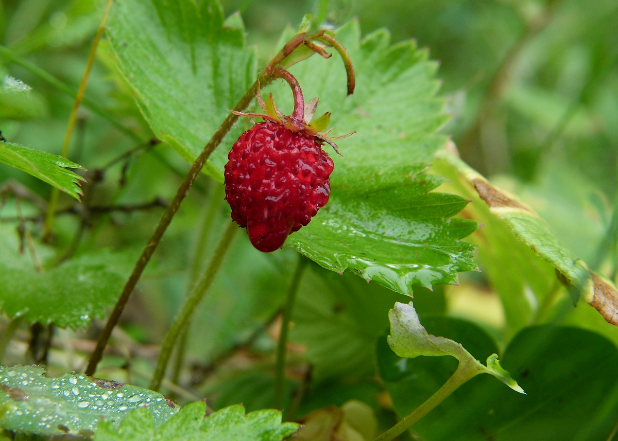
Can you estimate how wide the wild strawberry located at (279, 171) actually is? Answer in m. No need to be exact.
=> Looks like 0.01 m.
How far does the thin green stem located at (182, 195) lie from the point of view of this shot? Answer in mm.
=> 92 mm or so.
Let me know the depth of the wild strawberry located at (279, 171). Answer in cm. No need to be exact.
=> I'd estimate 9 cm.
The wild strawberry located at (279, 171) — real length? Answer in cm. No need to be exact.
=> My estimate is 2 cm.
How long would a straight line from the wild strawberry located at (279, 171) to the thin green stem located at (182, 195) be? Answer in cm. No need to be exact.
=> Around 1 cm.
